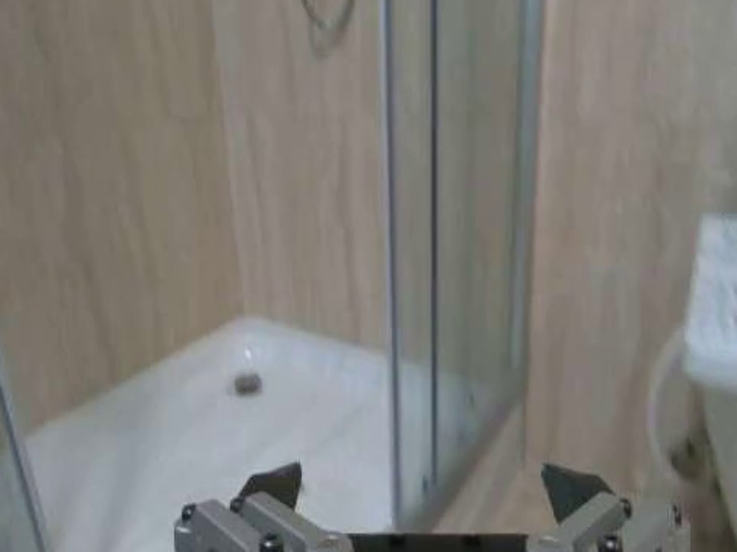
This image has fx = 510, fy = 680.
**Question:** farther from camera: point (45, 411) than point (599, 227)?
**Answer:** yes

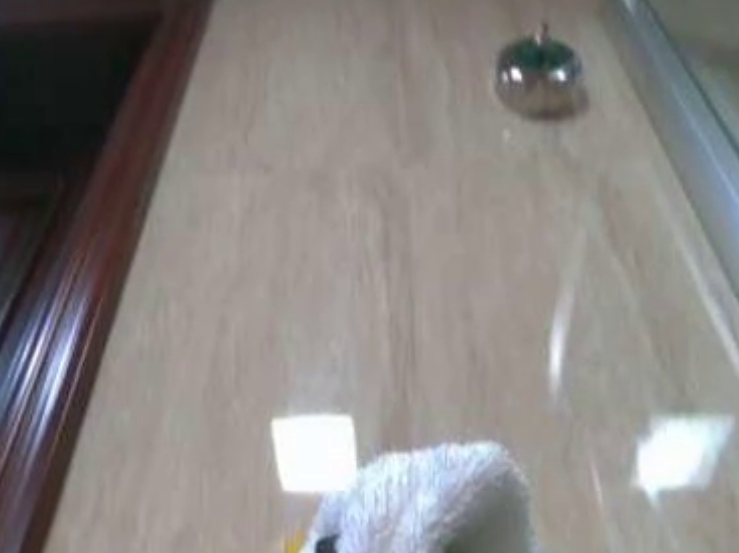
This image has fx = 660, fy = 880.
**Question:** farther from camera: point (502, 173) than point (627, 280)?
**Answer:** yes

